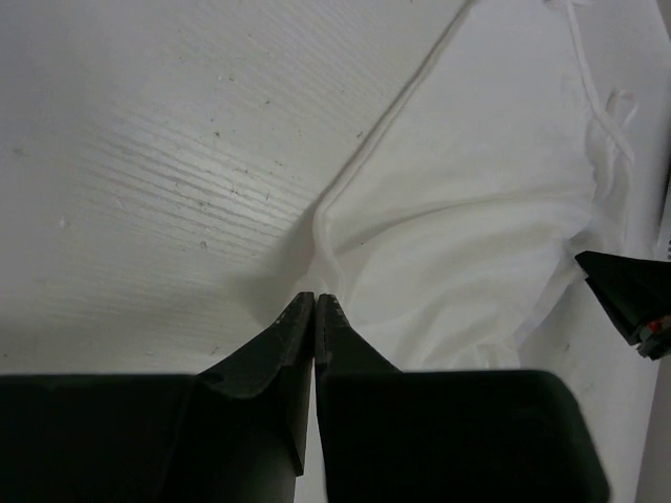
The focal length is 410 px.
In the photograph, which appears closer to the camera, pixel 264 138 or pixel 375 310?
pixel 264 138

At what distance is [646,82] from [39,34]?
0.603 meters

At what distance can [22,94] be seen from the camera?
12.6 centimetres

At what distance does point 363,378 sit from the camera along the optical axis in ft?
0.110

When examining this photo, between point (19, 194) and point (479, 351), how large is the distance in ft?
0.935

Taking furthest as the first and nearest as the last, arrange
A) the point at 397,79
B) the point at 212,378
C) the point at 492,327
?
the point at 492,327 → the point at 397,79 → the point at 212,378

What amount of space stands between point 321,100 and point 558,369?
35.8 centimetres

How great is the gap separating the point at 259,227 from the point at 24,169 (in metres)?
0.086

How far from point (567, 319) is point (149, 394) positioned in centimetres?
45.0

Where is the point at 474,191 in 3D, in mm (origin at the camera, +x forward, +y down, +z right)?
(280, -45, 101)

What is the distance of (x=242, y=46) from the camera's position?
169 millimetres

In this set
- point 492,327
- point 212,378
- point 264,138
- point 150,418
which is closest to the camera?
point 150,418

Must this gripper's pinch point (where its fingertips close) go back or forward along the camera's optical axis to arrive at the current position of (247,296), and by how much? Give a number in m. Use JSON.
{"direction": "forward", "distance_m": 0.032}

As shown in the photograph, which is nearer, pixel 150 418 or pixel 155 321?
pixel 150 418

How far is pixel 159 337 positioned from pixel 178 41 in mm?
114

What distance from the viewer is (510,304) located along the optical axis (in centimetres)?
32.0

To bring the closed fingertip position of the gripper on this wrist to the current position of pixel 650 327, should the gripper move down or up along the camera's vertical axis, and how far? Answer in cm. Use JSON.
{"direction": "down", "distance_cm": 4.0}

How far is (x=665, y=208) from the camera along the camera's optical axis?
22.06 inches

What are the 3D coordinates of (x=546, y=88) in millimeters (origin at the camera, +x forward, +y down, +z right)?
(333, -139, 180)

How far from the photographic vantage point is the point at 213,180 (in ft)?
0.547

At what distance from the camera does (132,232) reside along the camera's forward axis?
150mm

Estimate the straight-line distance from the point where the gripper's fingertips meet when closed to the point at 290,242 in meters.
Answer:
0.051

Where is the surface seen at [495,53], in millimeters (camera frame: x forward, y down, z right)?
(283, -142, 117)

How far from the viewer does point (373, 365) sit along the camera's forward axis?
8.1cm

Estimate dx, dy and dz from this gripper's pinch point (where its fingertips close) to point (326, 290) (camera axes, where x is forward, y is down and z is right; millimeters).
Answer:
(57, 0, 4)

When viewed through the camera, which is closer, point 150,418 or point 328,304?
point 150,418

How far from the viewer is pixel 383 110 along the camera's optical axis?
22.2 cm
